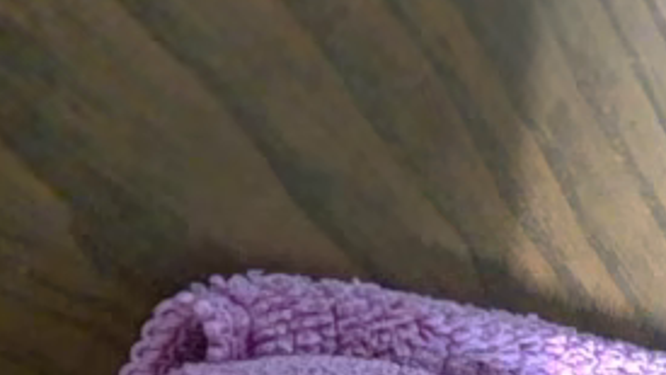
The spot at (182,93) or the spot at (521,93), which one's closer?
spot at (182,93)
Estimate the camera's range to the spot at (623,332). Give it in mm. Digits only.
163
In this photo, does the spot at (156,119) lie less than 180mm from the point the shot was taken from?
yes
